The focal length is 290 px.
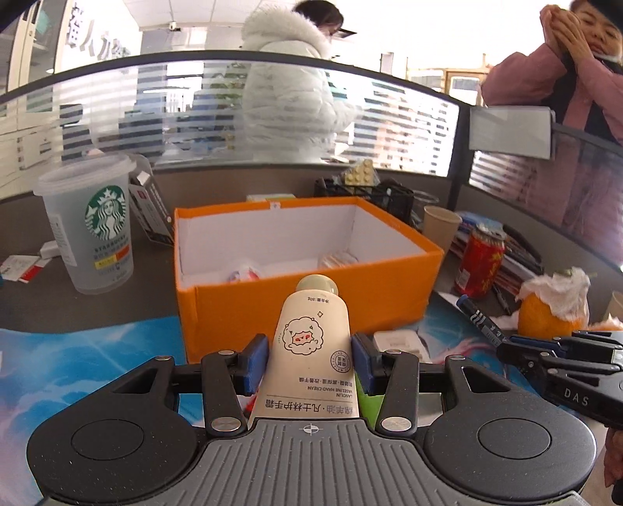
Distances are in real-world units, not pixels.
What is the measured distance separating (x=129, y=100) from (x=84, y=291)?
0.335 m

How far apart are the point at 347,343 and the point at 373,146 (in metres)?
0.564

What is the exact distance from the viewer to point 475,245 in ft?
1.302

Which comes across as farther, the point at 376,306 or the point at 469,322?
the point at 469,322

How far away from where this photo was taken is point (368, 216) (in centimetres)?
45.4

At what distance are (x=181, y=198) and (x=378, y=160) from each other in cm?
43.1

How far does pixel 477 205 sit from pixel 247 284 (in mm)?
674

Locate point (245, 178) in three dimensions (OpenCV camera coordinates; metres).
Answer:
(-0.128, -0.172, 0.525)

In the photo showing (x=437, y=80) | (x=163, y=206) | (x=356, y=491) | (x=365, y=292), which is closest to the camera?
(x=356, y=491)

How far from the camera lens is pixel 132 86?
0.362 m

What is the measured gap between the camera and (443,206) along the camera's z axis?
74.0cm

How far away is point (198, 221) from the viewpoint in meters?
0.373

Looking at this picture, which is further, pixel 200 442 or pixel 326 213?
pixel 326 213

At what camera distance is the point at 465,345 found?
33.2 centimetres

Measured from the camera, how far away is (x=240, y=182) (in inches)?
20.70

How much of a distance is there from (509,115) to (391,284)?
1.873 feet

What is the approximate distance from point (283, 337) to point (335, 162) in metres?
0.522

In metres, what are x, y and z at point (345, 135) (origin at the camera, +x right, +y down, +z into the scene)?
(0.069, -0.279, 0.561)

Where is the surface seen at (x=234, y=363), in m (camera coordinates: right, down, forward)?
(-0.029, 0.035, 0.100)

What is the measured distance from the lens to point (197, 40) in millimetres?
3335

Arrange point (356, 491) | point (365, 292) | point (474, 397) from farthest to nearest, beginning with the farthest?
point (365, 292)
point (474, 397)
point (356, 491)

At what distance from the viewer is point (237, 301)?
23.0 centimetres

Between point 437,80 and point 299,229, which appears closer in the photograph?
point 299,229
